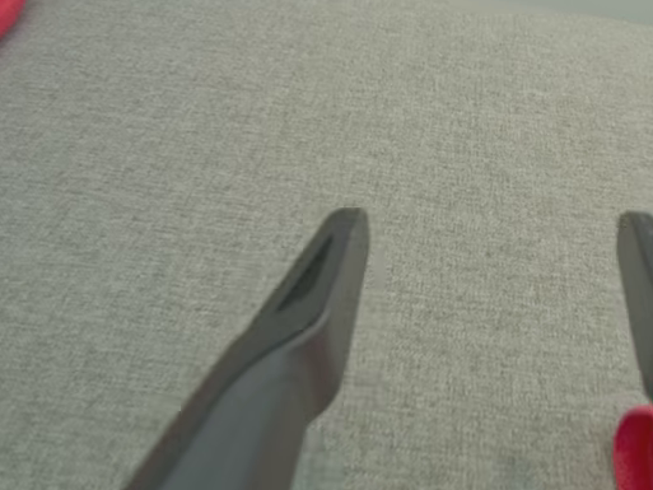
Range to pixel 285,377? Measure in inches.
approx. 3.1 in
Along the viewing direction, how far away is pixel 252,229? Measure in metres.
approx. 0.197 m
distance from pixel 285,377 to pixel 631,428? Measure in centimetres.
approx. 10.8 cm
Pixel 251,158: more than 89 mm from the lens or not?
yes
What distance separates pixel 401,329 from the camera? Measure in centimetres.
approx. 17.1 cm
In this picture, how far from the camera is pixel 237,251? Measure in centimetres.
approx. 19.1 cm
